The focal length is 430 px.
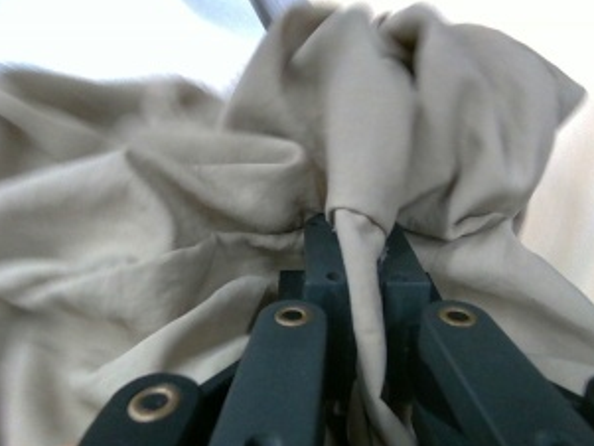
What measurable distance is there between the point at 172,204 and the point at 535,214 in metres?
0.163

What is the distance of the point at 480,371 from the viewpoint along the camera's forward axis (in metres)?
0.058

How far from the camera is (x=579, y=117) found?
22.2 cm

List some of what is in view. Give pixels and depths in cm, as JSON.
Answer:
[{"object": "beige cloth", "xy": [141, 239], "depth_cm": 12.3}]

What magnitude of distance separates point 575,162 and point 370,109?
170 mm

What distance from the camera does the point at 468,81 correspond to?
93 mm

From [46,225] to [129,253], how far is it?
1.10 inches

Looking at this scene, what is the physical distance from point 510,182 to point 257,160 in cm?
6.4

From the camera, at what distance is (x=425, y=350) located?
0.225 feet

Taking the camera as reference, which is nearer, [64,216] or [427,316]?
[427,316]

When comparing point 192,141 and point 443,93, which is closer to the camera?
point 443,93

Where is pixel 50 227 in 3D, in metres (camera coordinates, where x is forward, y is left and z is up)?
(0.130, 0.074, -0.001)

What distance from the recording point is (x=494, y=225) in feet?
0.323

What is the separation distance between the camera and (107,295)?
118 millimetres

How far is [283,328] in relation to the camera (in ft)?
0.221

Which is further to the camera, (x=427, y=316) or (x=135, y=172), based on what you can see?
(x=135, y=172)

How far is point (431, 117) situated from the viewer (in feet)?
0.311

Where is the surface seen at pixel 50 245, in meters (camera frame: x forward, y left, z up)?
(0.132, 0.075, -0.007)
